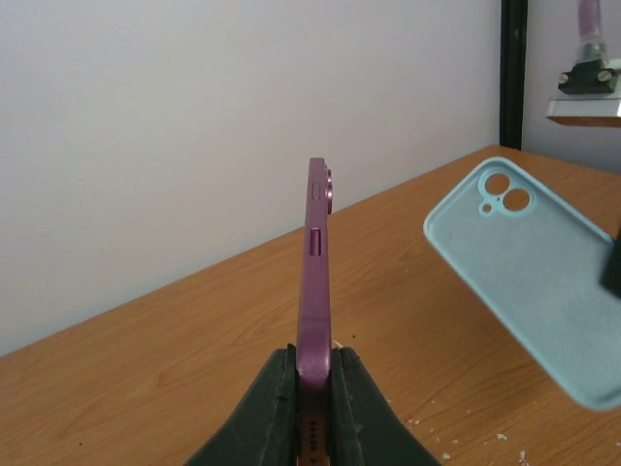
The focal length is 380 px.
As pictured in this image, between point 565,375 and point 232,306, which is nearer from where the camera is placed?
point 565,375

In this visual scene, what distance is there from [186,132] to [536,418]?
0.506 m

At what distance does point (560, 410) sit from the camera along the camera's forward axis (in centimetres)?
29.5

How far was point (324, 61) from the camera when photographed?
0.560 meters

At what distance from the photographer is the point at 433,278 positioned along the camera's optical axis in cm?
46.1

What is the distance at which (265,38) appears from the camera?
0.516 metres

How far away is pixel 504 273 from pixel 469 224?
0.040 meters

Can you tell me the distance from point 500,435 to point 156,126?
1.677 feet

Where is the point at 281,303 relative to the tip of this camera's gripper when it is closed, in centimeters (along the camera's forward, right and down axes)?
(39.5, -3.4, 5.4)

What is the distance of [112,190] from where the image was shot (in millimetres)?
519

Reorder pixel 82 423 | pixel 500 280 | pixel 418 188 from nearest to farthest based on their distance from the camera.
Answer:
1. pixel 500 280
2. pixel 82 423
3. pixel 418 188

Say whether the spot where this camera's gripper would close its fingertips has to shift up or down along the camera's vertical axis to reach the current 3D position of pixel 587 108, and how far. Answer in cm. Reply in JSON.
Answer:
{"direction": "up", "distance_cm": 10.4}

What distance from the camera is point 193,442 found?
1.155 ft

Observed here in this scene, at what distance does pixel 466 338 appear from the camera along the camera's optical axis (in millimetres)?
374

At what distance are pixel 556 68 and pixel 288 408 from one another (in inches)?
29.84

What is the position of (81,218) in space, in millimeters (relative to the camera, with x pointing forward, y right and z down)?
(519, -312, -21)

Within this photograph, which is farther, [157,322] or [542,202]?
[157,322]

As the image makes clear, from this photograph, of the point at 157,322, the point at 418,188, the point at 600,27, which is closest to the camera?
the point at 600,27

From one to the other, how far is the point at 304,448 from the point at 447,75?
0.695 m

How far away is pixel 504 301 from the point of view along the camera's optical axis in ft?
0.789

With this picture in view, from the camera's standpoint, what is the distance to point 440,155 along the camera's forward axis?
0.712 m

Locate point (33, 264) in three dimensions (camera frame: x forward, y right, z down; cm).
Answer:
(52.0, -37.9, 4.2)

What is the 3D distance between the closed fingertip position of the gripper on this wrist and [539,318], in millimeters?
191

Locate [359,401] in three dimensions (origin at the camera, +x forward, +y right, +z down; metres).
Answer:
(0.066, 0.009, 0.029)

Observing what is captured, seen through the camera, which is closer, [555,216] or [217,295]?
[555,216]

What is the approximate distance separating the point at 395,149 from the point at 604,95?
47.3cm

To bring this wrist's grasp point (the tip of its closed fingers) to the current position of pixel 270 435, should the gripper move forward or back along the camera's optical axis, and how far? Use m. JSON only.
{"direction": "back", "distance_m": 0.037}
